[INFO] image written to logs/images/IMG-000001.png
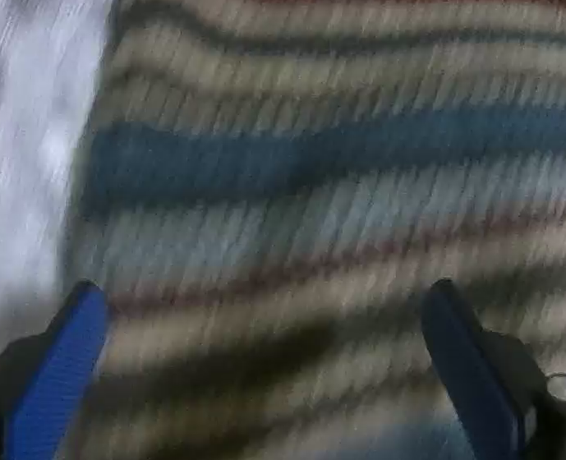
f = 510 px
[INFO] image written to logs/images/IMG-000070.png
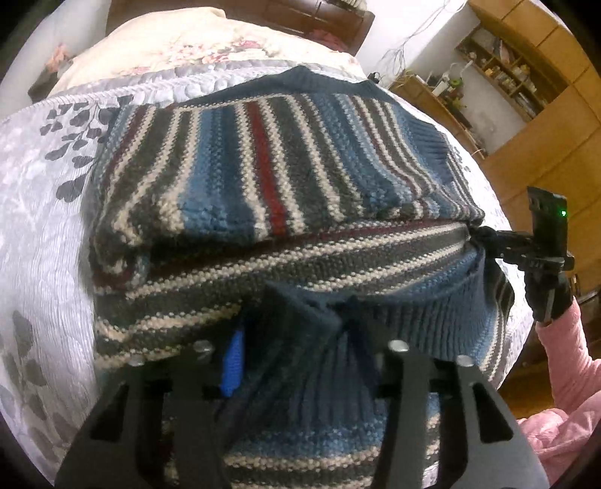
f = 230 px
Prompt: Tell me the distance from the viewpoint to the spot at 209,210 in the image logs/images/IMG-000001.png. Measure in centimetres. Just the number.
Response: 14.2

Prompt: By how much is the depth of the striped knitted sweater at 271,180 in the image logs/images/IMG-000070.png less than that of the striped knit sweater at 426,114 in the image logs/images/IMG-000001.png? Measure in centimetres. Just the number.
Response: 2.9

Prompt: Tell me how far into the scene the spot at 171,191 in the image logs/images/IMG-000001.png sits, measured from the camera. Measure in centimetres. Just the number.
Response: 14.1

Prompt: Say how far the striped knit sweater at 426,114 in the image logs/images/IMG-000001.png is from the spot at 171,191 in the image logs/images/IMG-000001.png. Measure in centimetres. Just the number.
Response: 8.8

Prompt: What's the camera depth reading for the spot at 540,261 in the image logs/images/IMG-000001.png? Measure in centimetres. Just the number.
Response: 15.0

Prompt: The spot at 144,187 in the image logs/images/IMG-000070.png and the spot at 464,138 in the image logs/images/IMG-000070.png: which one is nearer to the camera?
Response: spot at 144,187 in the image logs/images/IMG-000070.png

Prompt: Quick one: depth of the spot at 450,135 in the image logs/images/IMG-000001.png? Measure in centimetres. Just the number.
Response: 16.1

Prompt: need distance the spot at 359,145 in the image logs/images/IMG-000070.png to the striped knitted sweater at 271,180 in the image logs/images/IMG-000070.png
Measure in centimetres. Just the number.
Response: 9.7

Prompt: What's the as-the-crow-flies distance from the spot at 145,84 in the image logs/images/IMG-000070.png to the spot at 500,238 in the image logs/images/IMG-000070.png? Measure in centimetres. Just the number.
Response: 50.2

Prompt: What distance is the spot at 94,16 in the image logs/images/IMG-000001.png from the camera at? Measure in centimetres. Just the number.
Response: 15.5

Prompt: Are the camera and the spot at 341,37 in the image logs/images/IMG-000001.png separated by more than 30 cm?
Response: no

